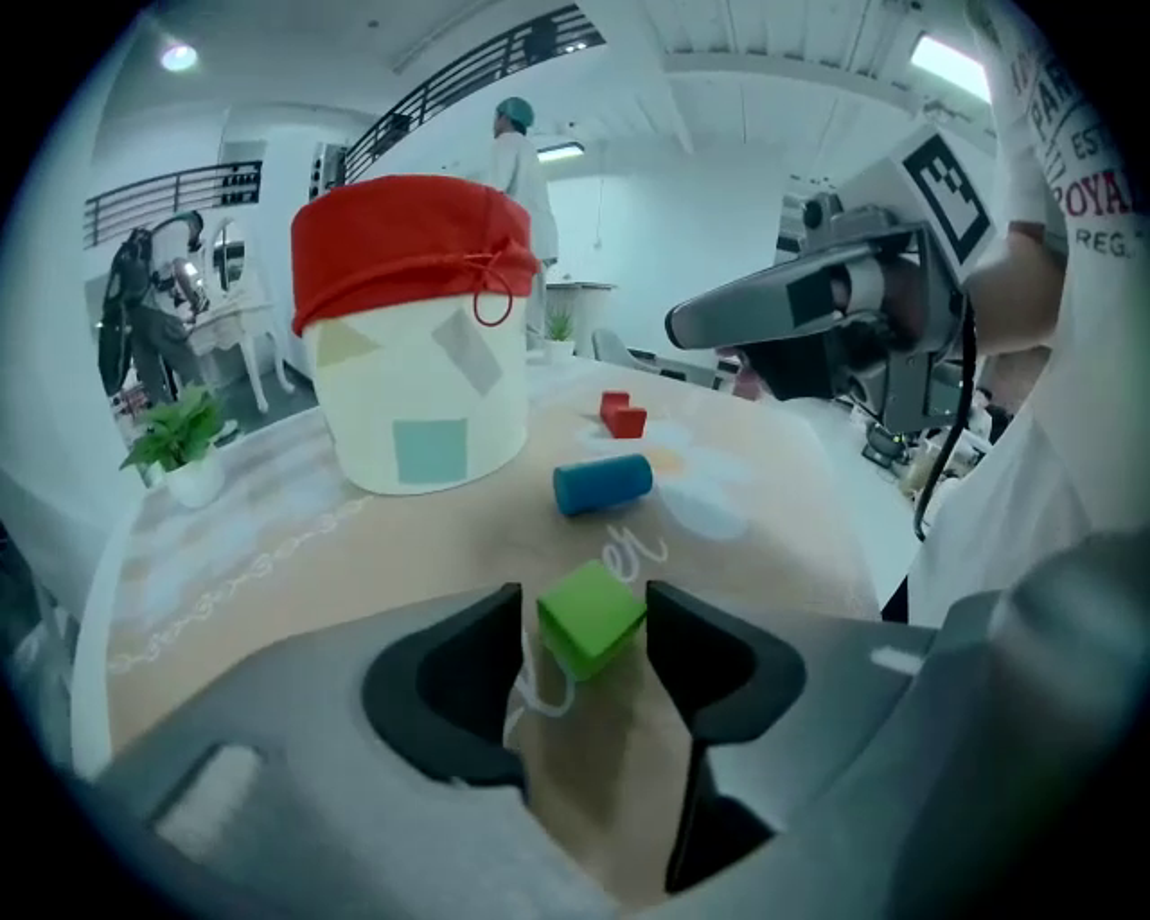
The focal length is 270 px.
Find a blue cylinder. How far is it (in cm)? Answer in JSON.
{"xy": [601, 484], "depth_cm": 16.7}
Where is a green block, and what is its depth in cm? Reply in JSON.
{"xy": [588, 615], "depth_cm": 8.7}
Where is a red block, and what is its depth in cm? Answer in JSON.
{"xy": [624, 419], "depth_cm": 26.1}
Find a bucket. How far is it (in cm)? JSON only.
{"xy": [414, 274], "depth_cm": 10.9}
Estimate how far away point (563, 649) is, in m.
0.09
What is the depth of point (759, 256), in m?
2.03
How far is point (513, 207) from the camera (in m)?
0.13
